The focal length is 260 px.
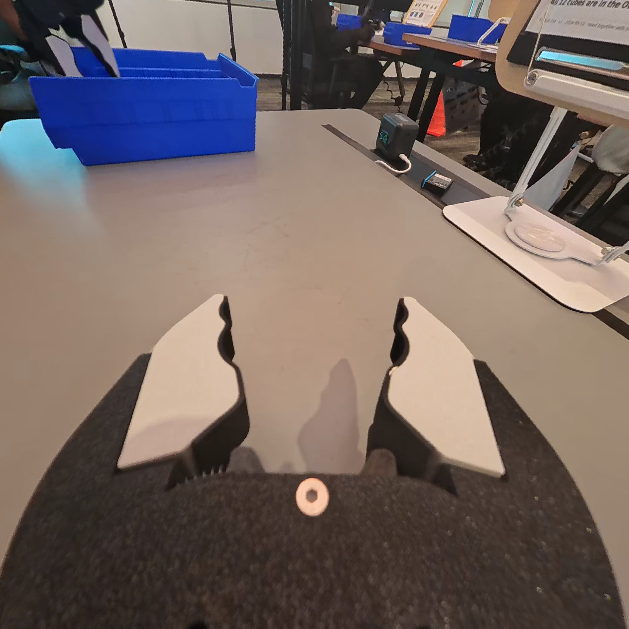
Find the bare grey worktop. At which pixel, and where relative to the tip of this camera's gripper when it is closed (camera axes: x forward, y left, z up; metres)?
(272,221), offset (0.200, 0.055, 0.112)

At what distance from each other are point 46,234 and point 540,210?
0.682 m

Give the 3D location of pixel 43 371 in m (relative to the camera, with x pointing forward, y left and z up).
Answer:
(0.192, 0.198, -0.042)

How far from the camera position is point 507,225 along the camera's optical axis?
376 millimetres

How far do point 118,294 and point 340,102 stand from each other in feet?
8.869

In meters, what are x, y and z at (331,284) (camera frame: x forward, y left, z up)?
(0.279, -0.018, 0.032)

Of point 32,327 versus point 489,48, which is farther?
point 489,48

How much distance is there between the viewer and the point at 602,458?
0.621ft

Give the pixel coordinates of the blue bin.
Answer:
[153, 115]

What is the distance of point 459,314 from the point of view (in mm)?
268

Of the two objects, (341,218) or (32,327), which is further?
(341,218)

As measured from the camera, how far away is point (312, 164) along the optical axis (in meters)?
0.470

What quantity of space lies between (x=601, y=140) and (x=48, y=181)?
4.819 ft

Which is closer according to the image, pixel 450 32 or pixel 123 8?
pixel 450 32

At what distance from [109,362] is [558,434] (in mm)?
343

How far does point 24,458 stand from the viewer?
0.520 feet

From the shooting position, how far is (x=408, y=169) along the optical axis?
0.475 m

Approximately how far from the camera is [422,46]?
66.63 inches

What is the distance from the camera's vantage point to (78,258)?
0.270m
